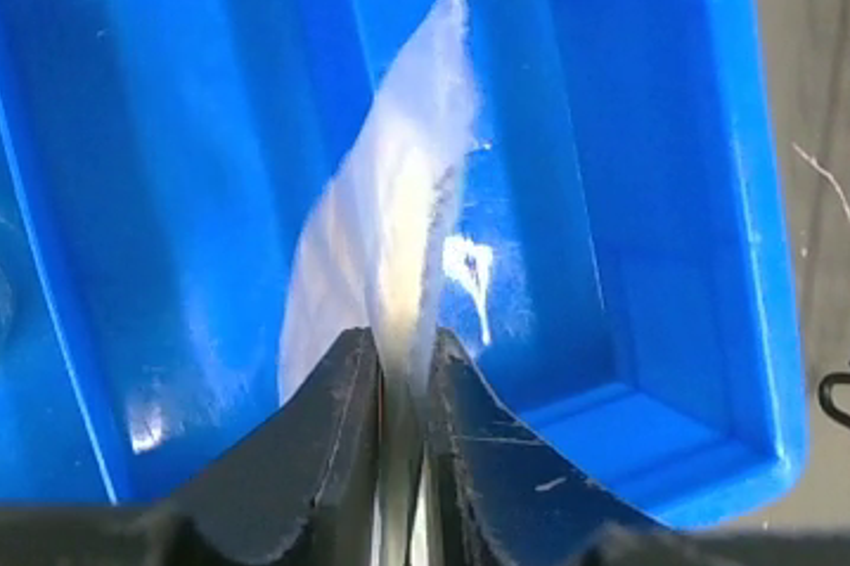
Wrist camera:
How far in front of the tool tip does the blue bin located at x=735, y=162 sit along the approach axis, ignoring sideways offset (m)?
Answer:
0.080 metres
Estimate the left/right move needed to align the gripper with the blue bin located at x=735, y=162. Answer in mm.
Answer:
right 83 millimetres
